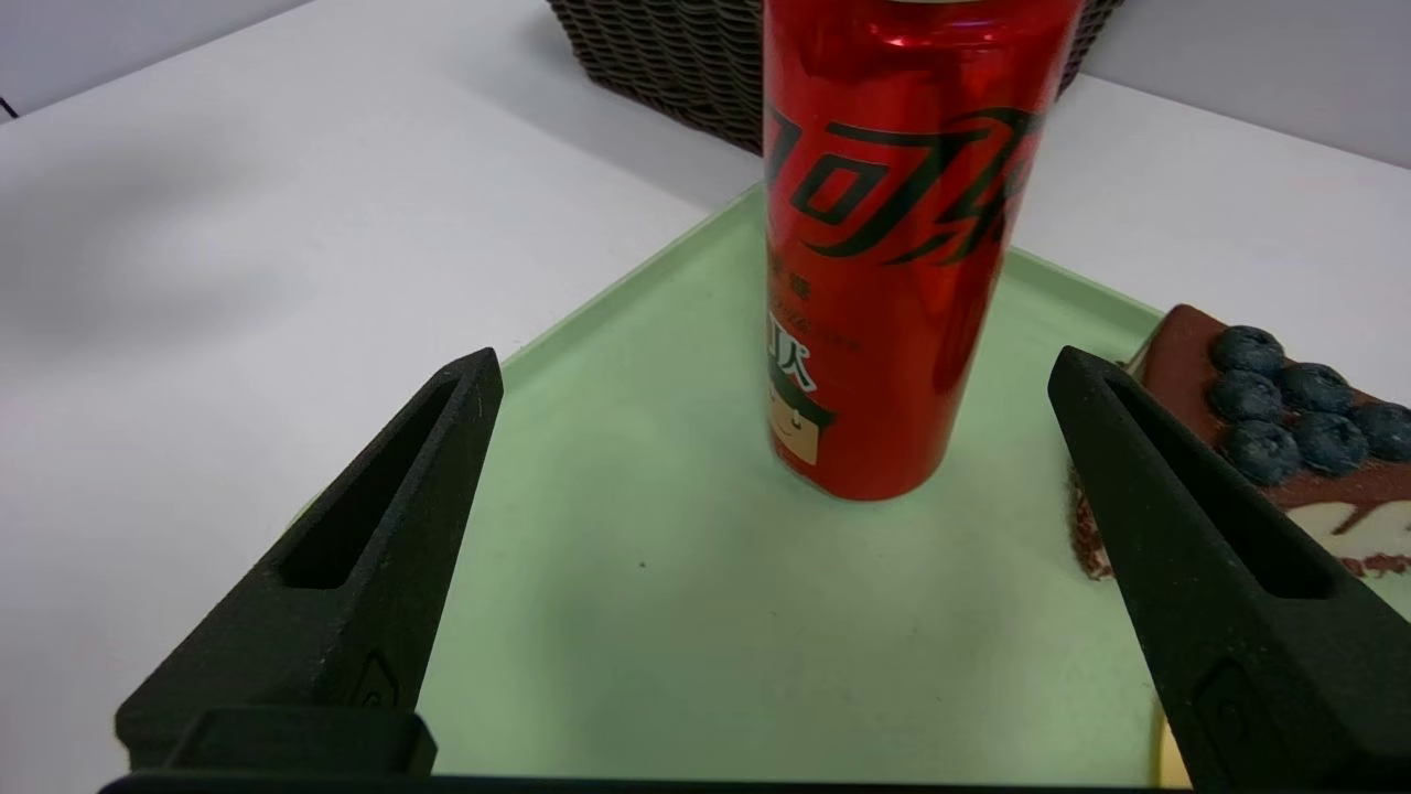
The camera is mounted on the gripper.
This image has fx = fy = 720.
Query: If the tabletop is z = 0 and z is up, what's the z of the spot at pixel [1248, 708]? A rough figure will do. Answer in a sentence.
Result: It's 5 inches up.
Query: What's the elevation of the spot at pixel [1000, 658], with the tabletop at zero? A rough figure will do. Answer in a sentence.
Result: It's 0 inches up.
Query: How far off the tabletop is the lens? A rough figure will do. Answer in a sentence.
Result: It's 8 inches up.
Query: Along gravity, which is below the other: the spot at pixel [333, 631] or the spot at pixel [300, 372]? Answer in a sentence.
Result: The spot at pixel [300, 372] is lower.
